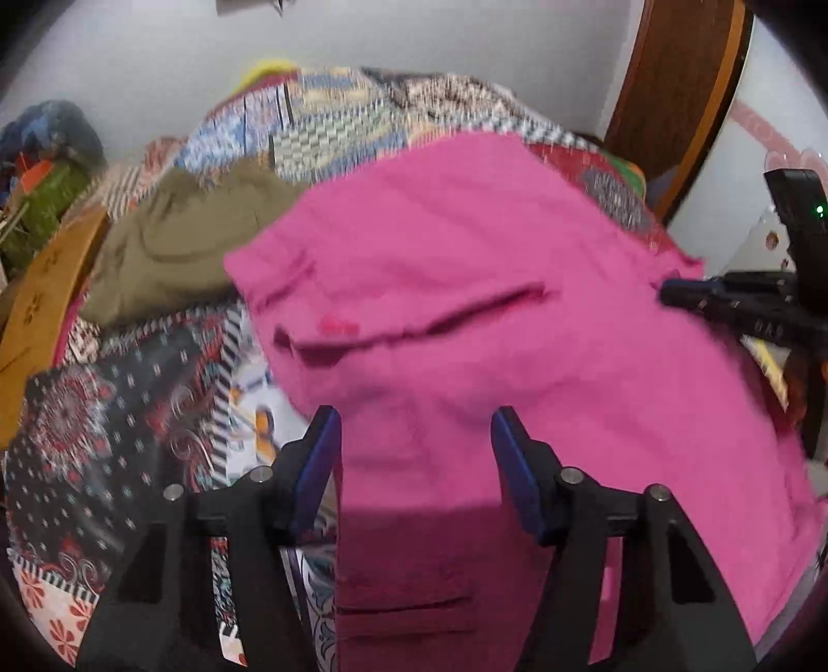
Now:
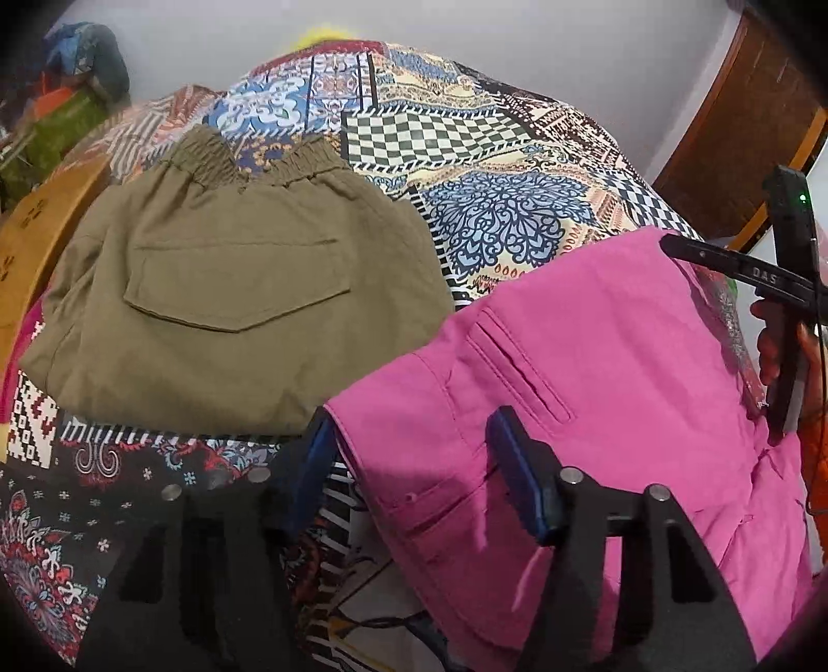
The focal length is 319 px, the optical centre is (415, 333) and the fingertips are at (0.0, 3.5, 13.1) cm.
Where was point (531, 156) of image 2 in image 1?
[392, 124]
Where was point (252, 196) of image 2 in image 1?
[209, 199]
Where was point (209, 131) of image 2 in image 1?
[179, 170]
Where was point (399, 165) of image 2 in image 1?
[310, 161]
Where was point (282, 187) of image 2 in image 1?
[227, 192]
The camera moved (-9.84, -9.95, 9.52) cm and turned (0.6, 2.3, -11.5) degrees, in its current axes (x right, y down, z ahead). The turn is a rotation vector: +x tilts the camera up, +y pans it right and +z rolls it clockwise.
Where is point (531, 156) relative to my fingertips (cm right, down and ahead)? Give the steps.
Match in image 1: (392, 124)
Lens distortion: too large to triangulate
Estimated depth: about 24.9 cm
Right of the camera: about 10.8 cm
Down from the camera: about -16.4 cm
Offset = (right, down, depth) - fingertips = (10.8, -16.4, 24.9) - (0.0, 3.5, 13.1) = (10.8, -19.9, 11.8) cm
Between the fingers? no
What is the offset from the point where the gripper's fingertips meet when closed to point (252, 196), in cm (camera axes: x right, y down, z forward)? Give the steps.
Match in image 1: (209, 199)
Lens distortion: too large to triangulate
Estimated depth: about 16.9 cm
Right of the camera: about -10.4 cm
Down from the camera: about -8.7 cm
Offset = (right, down, depth) - fingertips = (-10.4, -8.7, 16.9) - (0.0, 3.5, 13.1) = (-10.4, -12.2, 3.8) cm
Between the fingers? no
